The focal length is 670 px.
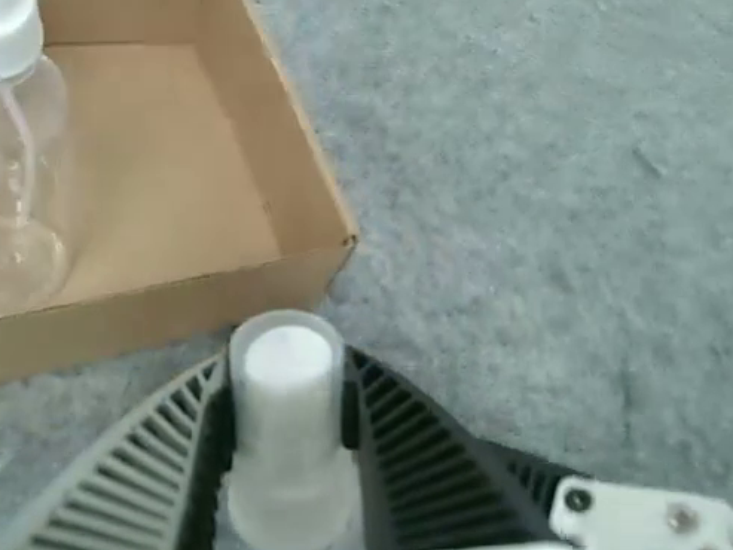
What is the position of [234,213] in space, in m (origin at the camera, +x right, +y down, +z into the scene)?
(-0.069, -0.032, 0.348)

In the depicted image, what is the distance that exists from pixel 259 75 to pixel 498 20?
0.776ft

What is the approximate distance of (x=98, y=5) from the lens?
13.95 inches

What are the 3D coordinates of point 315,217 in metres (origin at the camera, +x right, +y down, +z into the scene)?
(-0.023, -0.026, 0.309)

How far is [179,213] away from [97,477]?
26.1cm

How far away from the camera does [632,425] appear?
1.151 ft

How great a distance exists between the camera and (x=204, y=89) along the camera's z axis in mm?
382

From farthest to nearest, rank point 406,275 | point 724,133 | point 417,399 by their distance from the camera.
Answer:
point 724,133
point 406,275
point 417,399

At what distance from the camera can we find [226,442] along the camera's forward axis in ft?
0.396

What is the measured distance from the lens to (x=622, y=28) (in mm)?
534

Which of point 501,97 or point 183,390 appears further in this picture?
point 501,97

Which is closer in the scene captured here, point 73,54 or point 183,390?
point 183,390

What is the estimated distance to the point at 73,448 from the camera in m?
0.263

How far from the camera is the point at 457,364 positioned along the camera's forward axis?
1.102 ft

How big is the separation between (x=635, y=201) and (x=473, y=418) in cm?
20.1

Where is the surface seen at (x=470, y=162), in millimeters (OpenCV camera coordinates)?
(63, -68, 412)

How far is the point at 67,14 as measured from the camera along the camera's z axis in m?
0.353

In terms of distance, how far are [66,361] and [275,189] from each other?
0.130 m

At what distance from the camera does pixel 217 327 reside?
0.991 ft

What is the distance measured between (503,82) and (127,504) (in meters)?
0.427

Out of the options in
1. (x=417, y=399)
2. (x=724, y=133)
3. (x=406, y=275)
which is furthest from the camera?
(x=724, y=133)

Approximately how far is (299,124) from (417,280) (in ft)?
0.338

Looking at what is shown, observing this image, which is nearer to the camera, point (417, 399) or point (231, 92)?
point (417, 399)
